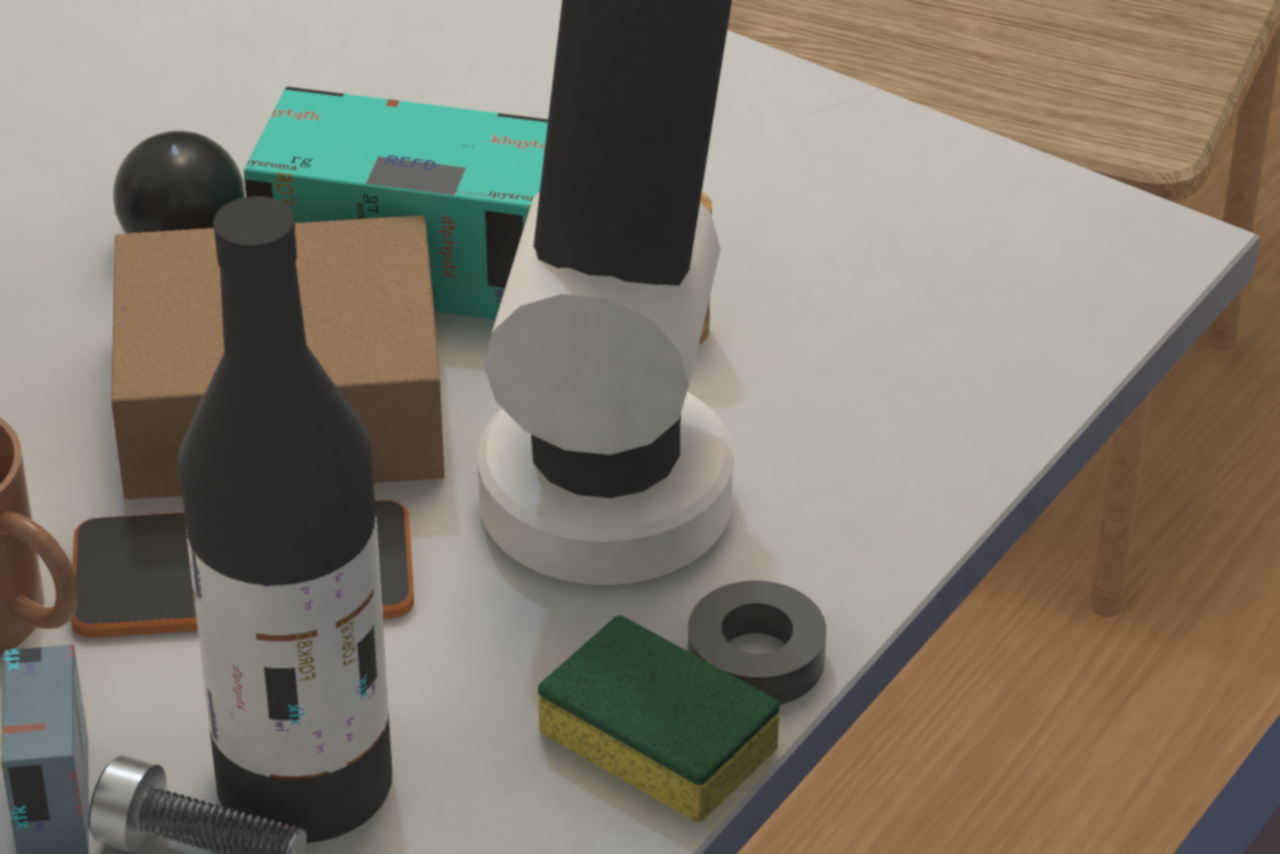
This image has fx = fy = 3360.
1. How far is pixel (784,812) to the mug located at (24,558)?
1.25 m
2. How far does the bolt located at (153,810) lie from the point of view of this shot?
1.40 m
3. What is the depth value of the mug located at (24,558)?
1.49 m
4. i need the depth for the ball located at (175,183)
1.67 m
